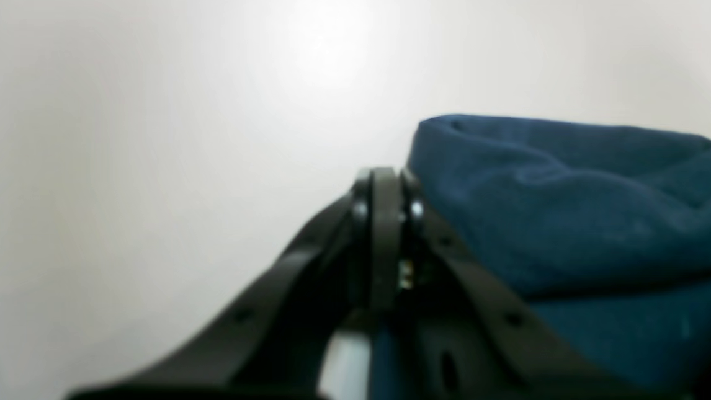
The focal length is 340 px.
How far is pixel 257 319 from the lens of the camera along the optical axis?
6.2cm

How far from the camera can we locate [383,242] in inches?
3.73

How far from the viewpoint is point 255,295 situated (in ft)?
0.224

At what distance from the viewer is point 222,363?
0.174 feet

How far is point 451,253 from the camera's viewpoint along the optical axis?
81mm

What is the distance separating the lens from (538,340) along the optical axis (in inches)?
2.20

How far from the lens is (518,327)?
5.9 cm
